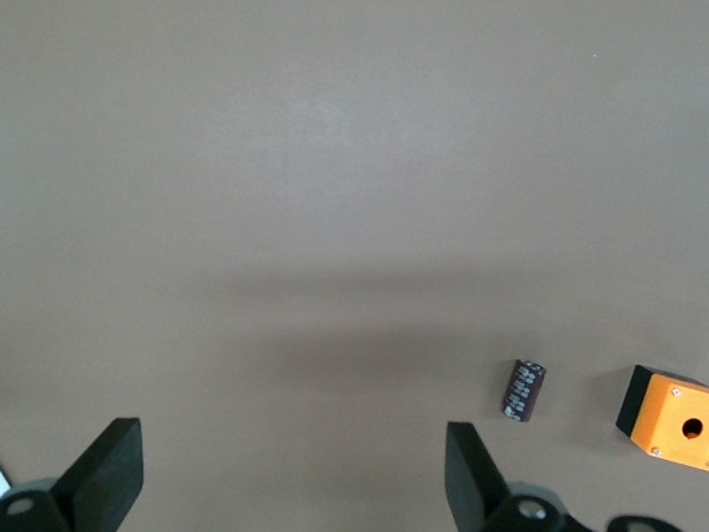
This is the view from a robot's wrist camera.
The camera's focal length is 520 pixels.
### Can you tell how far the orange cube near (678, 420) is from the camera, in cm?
Roughly 53.5cm.

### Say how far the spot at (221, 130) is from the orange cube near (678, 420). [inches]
Somewhere around 21.9in.

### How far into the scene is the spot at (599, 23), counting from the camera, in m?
Approximately 0.540m.

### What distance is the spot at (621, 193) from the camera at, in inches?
Close to 22.2in.

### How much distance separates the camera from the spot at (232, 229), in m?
I'd say 0.566m.

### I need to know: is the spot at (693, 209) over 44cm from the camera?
Yes

